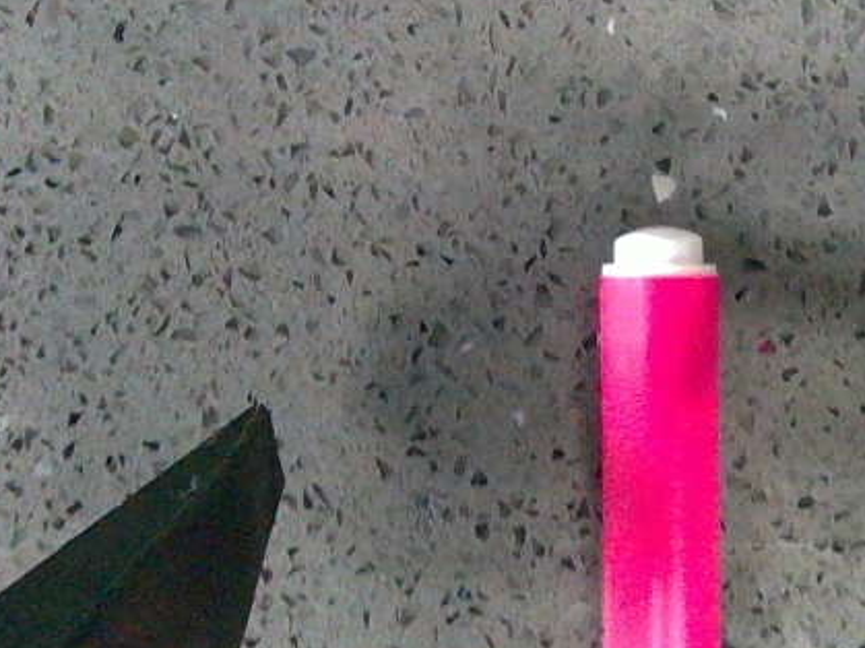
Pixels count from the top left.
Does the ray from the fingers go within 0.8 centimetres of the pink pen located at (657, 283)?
No.
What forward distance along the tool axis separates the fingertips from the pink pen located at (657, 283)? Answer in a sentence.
In the pointing direction, the distance still to close between the jaws and the pink pen located at (657, 283) is 8 millimetres.
